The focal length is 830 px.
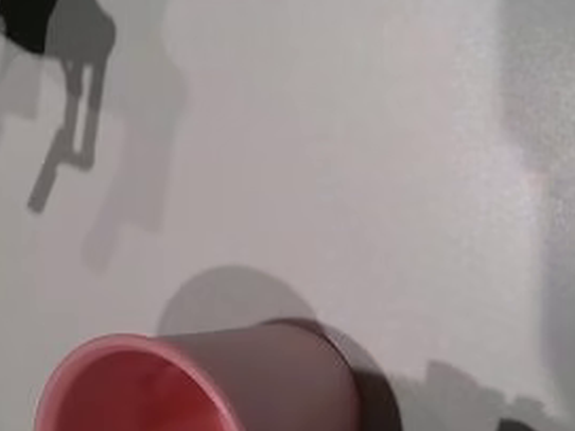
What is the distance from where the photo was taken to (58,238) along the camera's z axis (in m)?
0.319

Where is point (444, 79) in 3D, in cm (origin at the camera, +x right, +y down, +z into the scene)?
(4.4, -3.9, 24.9)

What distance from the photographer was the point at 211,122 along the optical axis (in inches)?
11.25

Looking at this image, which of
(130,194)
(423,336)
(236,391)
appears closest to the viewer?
(236,391)

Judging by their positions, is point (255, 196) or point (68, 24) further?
point (68, 24)

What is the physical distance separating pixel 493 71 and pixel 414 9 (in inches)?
1.18

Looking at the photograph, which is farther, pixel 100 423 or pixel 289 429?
pixel 100 423

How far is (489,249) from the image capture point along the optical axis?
24.4 centimetres

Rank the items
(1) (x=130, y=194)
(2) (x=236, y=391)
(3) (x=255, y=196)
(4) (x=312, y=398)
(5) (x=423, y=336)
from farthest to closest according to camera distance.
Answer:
(1) (x=130, y=194)
(3) (x=255, y=196)
(5) (x=423, y=336)
(4) (x=312, y=398)
(2) (x=236, y=391)

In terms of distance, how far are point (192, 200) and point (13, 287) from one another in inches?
3.75

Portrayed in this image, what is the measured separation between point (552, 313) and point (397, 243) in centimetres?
4.8

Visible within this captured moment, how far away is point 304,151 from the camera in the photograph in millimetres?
270

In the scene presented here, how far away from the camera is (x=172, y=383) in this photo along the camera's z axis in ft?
0.831

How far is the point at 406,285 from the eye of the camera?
25.5 cm

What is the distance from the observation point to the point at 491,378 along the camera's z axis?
24.3cm

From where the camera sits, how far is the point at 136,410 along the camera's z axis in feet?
0.798

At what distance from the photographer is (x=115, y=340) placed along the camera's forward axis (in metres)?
0.201

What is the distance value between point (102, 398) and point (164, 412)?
0.031 m

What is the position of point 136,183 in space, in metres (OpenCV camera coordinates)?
(-0.055, -0.011, 0.301)

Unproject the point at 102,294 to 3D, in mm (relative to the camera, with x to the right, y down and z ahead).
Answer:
(-70, 30, 309)

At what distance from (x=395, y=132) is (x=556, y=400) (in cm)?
8.8

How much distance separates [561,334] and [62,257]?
0.597ft

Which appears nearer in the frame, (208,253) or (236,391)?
(236,391)
